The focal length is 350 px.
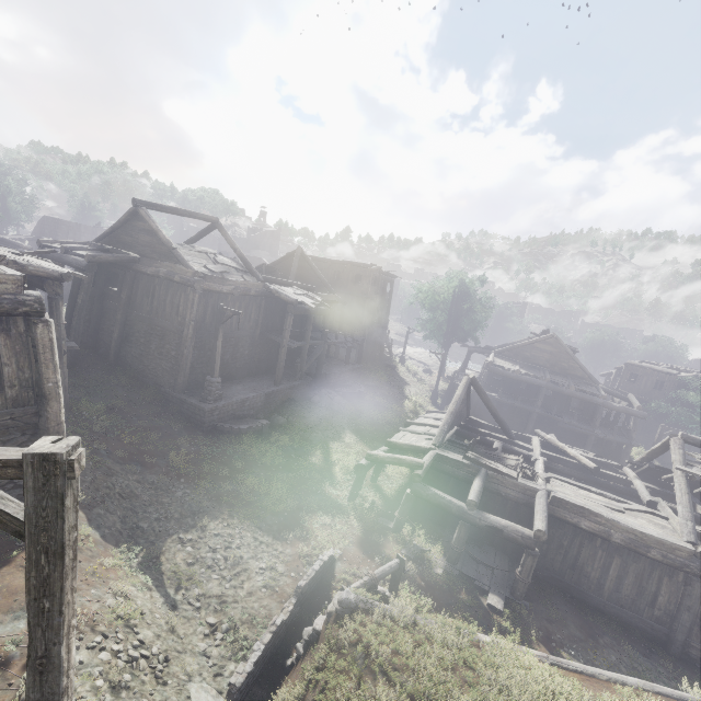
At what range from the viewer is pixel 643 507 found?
14.1 m

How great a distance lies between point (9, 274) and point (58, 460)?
6619mm

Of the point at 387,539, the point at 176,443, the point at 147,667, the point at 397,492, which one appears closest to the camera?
the point at 147,667

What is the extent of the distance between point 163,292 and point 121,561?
41.3 ft

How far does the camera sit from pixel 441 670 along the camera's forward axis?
19.7 ft

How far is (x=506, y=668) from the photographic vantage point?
6219mm

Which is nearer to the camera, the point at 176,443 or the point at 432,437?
the point at 176,443

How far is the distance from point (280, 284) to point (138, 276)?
879 centimetres

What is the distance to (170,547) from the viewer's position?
10500mm

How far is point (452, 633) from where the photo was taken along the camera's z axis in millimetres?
6688

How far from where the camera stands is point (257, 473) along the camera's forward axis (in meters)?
15.1

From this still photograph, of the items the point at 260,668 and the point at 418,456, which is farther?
the point at 418,456

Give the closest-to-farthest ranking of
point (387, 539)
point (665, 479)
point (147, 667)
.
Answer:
point (147, 667)
point (387, 539)
point (665, 479)

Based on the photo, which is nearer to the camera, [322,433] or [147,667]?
[147,667]

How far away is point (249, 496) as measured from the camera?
13.5 meters

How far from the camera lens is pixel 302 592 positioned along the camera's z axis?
9.66 metres

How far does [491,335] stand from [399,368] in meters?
42.7

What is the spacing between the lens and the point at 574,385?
28.6m

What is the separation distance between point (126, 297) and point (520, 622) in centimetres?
2227

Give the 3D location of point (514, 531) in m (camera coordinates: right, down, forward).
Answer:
(5.69, 6.30, 12.18)

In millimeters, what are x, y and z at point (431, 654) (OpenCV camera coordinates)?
(1417, 5349, 6168)

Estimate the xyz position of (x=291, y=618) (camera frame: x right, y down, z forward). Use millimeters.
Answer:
(-1543, 7050, 9227)

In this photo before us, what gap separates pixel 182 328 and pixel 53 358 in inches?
373
